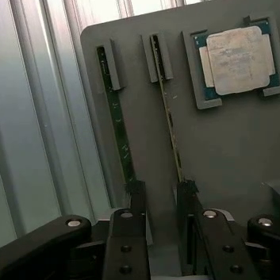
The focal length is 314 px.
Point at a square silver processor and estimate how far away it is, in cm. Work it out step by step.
Position in the image: (238, 62)
Edge pixels: (234, 29), (246, 91)
Apparent size = √((246 - 234)² + (91 - 29)²) = 63 px
True size ≈ 4.4 cm
Depth = focal length × true size / apparent size = 314 × 4.4 / 63 = 21.9 cm
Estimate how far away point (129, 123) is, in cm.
23.2
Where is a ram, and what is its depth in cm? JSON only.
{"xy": [170, 125], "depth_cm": 22.0}
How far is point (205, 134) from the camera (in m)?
0.231
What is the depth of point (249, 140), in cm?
23.1
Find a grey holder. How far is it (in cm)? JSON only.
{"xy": [242, 157], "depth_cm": 23.2}
